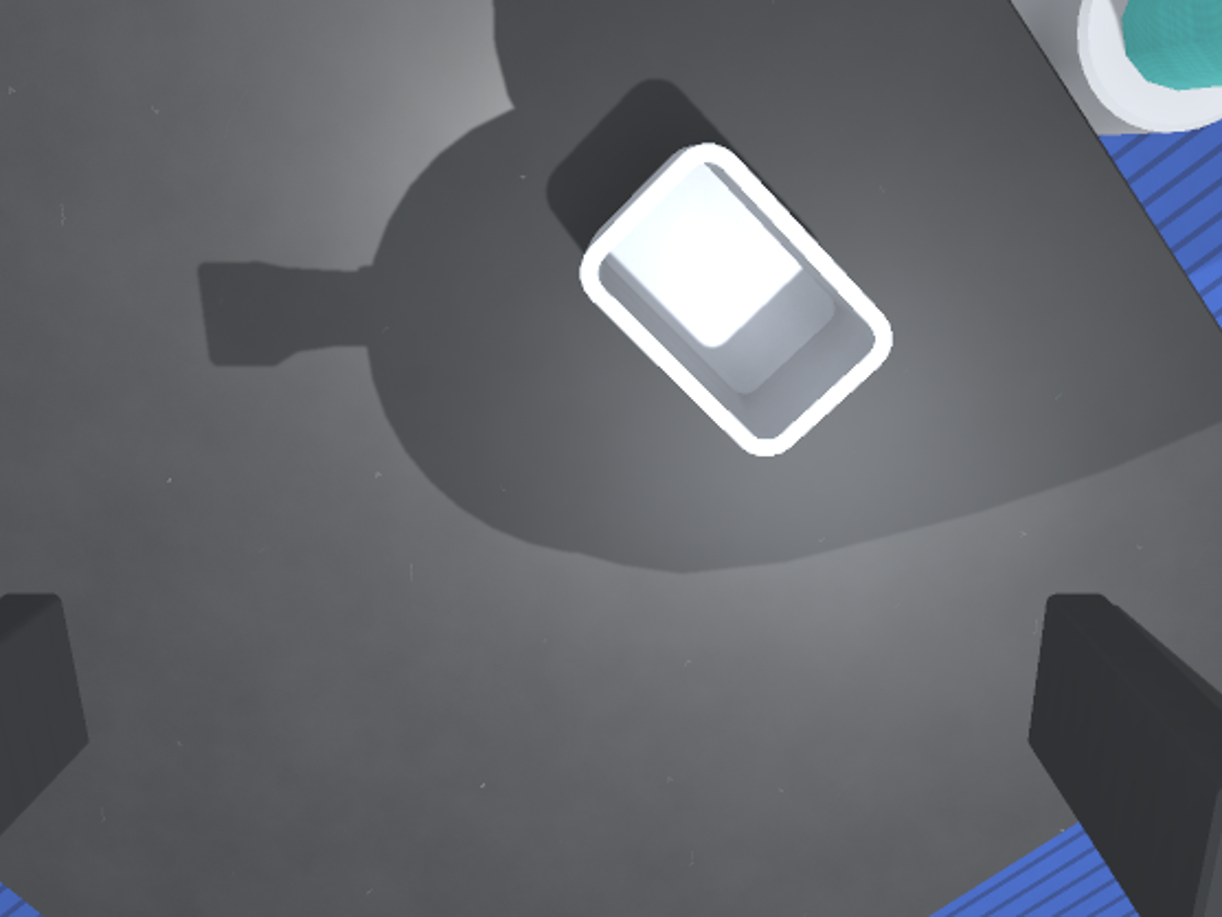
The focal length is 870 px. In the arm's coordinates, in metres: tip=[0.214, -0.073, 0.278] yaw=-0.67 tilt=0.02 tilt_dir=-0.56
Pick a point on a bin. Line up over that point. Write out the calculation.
Bin: at (733, 299)
Where the gripper would land: (612, 301)
Error right in the picture ≈ 0.054 m
Error up in the picture ≈ -0.011 m
Picture right, in the arm's axes = (cos(yaw), sin(yaw)) = (cos(-0.67), sin(-0.67)) = (0.784, -0.621)
Picture up, in the arm's axes = (-sin(yaw), cos(yaw)) = (0.621, 0.784)
Move = error right × picture right + error up × picture up = 0.054 × (0.784, -0.621) + (-0.011) × (0.621, 0.784) = (0.036, -0.042) m
New position = tip + move = (0.214, -0.073) + (0.036, -0.042) = (0.250, -0.115) m
Distance to move = √(0.036² + (-0.042)²) = 0.055 m
Lined up before moving (within 0.02 m)? 0.055 ≥ 0.02, so no
